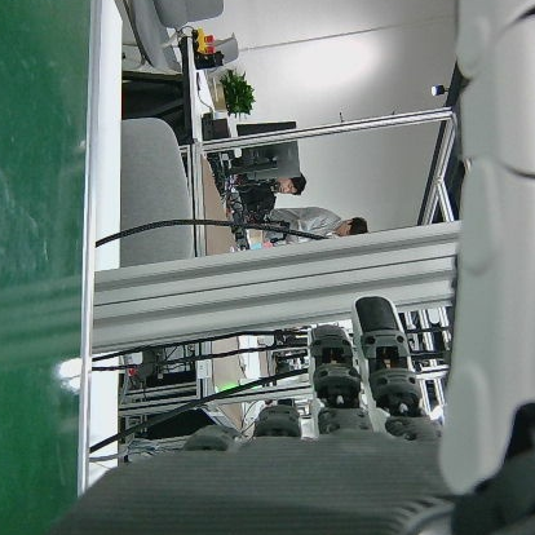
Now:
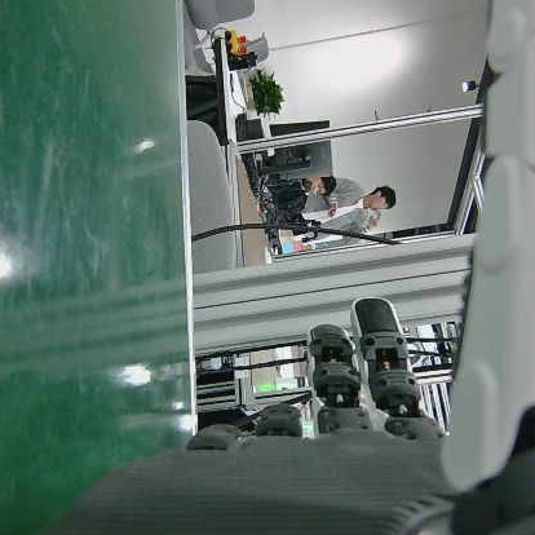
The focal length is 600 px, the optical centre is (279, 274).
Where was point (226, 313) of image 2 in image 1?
[150, 307]
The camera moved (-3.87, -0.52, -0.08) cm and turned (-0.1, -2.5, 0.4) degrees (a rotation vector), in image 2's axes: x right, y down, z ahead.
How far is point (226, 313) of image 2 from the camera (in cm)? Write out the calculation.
Match in image 1: (150, 307)
Lens distortion: small
Without the rotation = (150, 307) rotated by (0.1, 2.5, -0.4) degrees = (177, 306)
Shift in x = 177 - 226 = -49 px
Pixels from centre = 177 - 279 = -102 px
Depth = (focal length * move right - pixels from centre * move ahead) / shift = (600 * (-3.87) - (-102) * (-0.08)) / (-49) = (-2322 - 8.16) / (-49) = -2330.16 / (-49) = 47.6 cm
